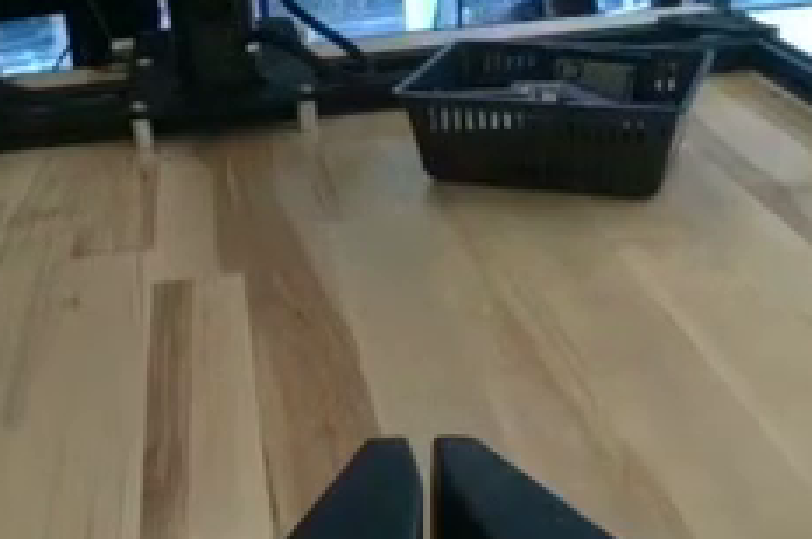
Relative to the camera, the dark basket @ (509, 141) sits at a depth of 61.0 cm.
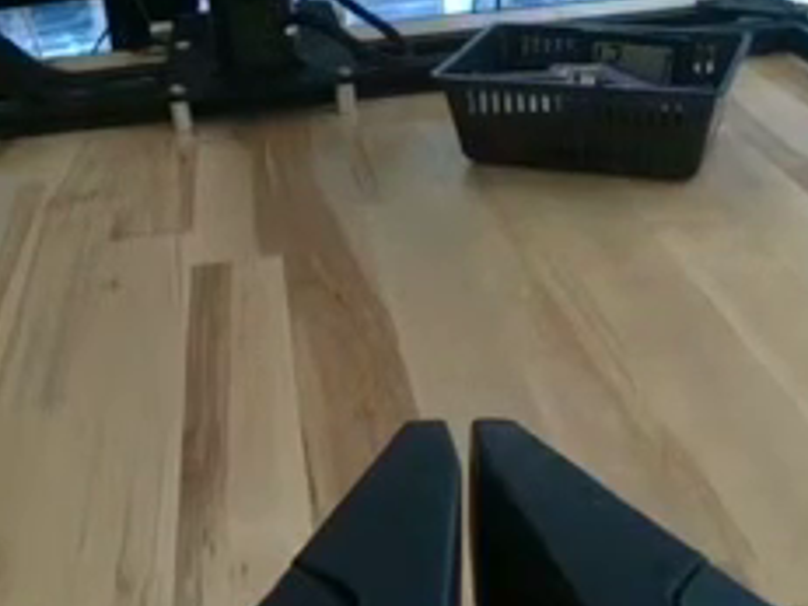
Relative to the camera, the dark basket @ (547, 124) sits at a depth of 61.0 cm.
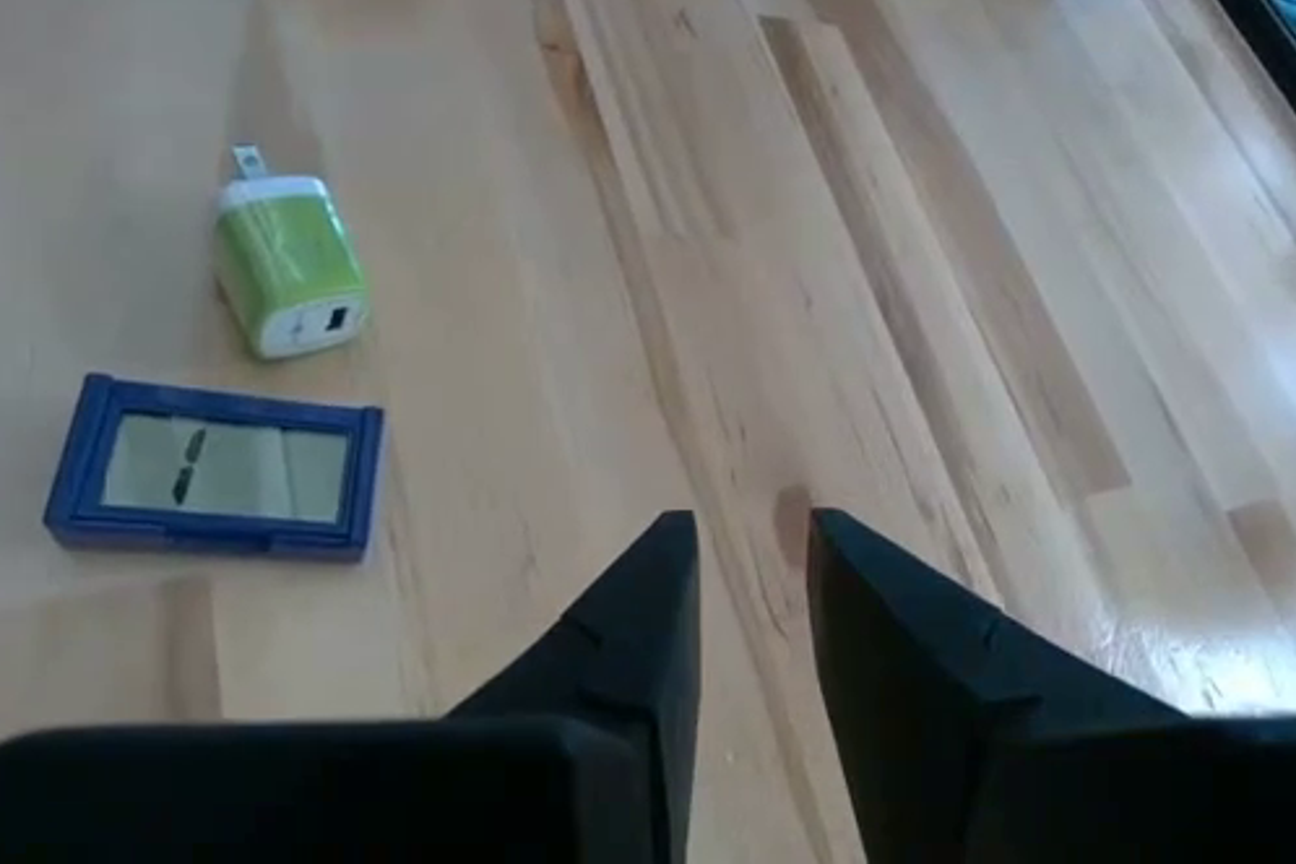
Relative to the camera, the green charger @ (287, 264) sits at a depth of 19.6 cm.
